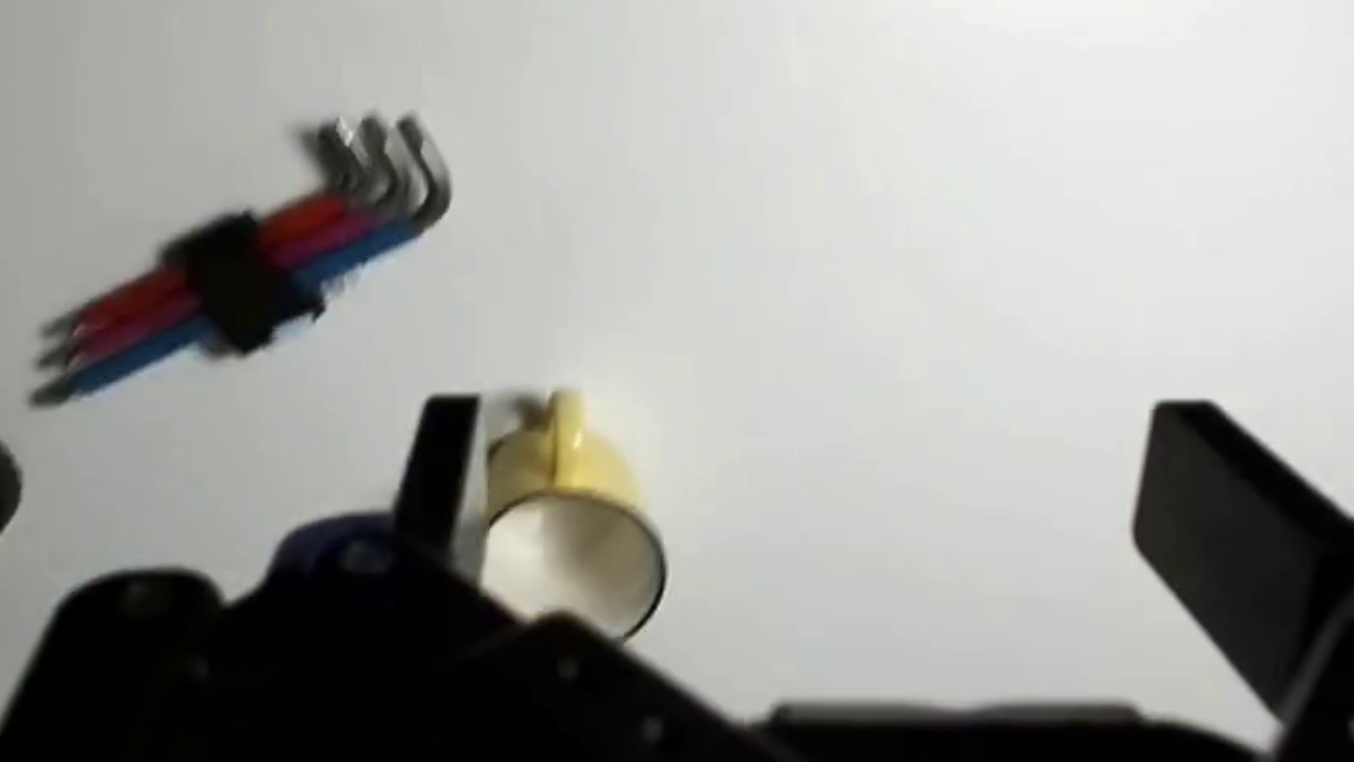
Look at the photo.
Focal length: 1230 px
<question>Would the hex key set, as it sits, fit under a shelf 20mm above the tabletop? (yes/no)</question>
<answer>no</answer>
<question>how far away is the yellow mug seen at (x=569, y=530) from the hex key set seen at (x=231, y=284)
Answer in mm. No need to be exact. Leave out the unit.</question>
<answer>226</answer>
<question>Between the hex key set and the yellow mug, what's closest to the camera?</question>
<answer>hex key set</answer>
